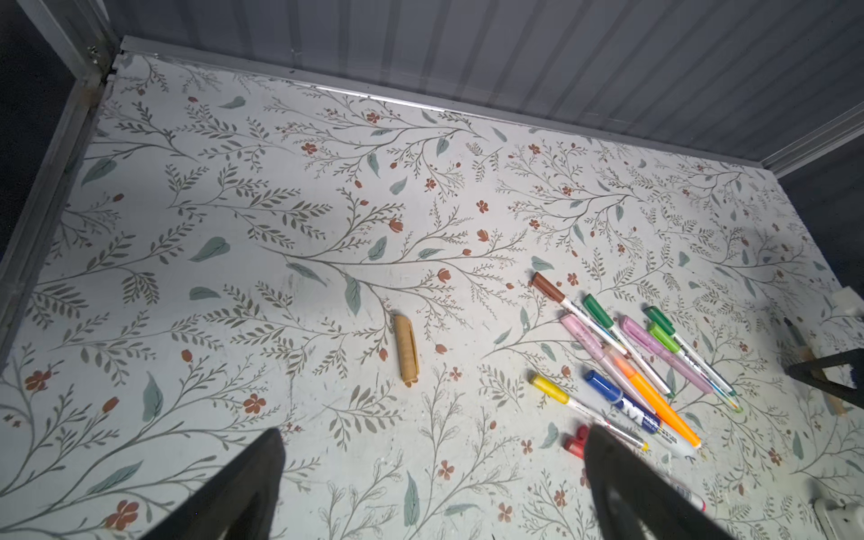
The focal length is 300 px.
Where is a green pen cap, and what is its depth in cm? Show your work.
Location: (589, 302)
Opposite edges: (585, 297), (610, 327)
Size in the image = sqrt((610 - 585)^2 + (327 - 297)^2) = 39 px
Physical size ≈ 4.4 cm
Depth = focal length * physical size / size in the image = 300 * 4.4 / 39 = 33.8 cm
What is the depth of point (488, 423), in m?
0.288
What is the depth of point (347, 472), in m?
0.243
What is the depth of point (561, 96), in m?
0.488
